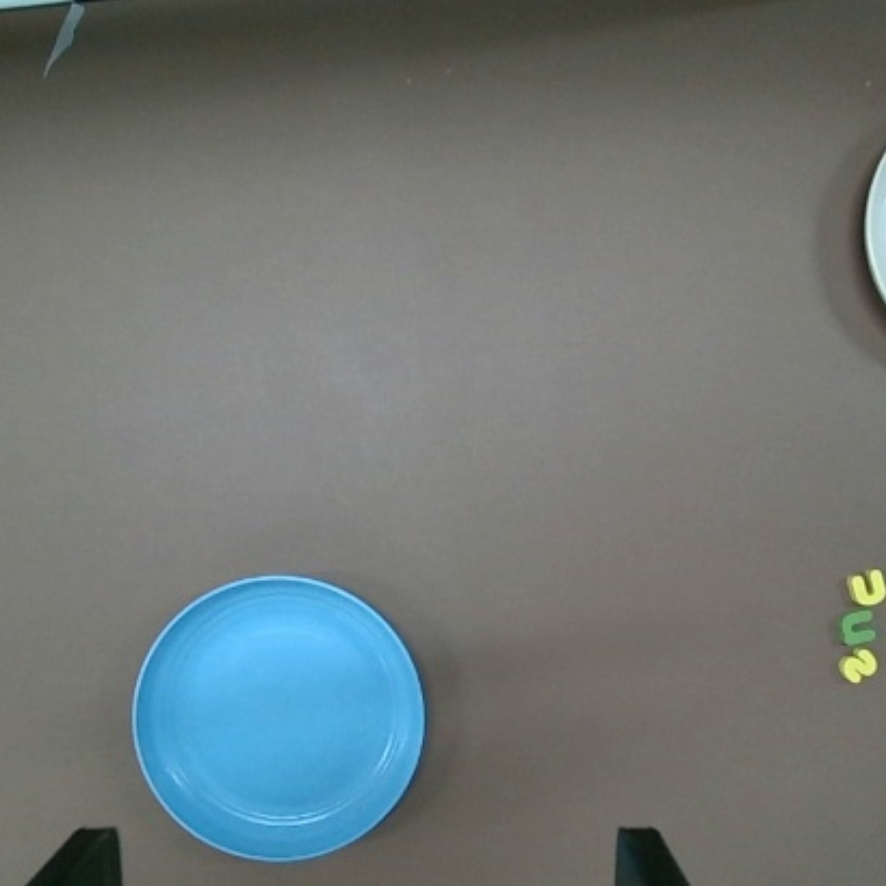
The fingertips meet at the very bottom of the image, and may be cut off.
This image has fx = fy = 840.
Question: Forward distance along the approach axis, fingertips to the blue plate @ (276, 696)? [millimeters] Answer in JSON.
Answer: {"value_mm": 419}

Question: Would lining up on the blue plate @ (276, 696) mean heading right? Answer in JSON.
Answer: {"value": false}

